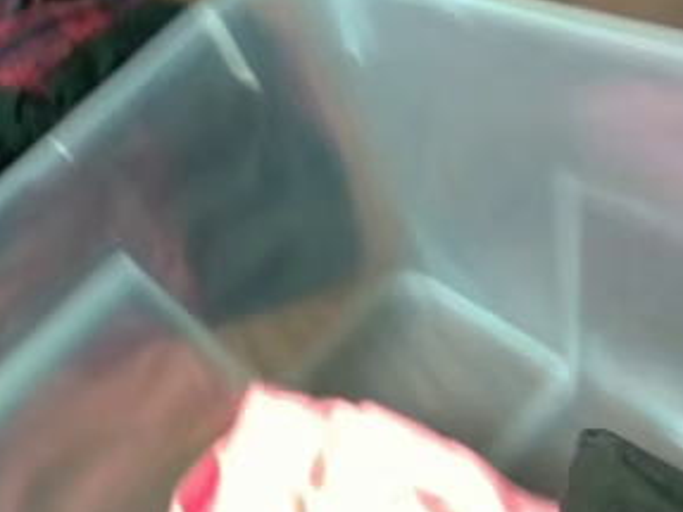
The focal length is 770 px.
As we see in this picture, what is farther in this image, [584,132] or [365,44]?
[365,44]

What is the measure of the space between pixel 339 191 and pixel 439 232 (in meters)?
0.037

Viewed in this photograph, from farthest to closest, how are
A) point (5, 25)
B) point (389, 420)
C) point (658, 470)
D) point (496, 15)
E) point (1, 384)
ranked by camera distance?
point (5, 25), point (389, 420), point (1, 384), point (496, 15), point (658, 470)

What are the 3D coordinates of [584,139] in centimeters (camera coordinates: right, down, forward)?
(4.9, -2.5, 17.2)

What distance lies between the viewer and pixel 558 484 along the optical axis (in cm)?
23.5

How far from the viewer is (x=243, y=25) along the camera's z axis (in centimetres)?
19.9

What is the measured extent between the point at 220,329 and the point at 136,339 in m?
0.029

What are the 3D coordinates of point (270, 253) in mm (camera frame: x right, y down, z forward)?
(-22, -1, 236)

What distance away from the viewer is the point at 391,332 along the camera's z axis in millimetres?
279

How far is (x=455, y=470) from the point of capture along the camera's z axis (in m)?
0.208

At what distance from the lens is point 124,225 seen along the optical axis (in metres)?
0.199

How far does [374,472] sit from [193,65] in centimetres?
11.5

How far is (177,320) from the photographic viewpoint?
219 millimetres

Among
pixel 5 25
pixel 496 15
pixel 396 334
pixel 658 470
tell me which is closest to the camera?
pixel 658 470

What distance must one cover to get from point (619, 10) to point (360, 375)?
0.644ft

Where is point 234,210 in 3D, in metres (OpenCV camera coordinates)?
(-0.031, -0.013, 0.220)

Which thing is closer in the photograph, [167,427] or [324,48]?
[324,48]

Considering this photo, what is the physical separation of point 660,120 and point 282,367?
148 millimetres

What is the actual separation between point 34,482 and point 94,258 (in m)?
0.066

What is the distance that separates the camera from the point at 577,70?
16.1 cm

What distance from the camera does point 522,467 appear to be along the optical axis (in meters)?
0.241

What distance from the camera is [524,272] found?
0.233 meters

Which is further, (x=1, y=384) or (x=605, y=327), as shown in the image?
(x=605, y=327)
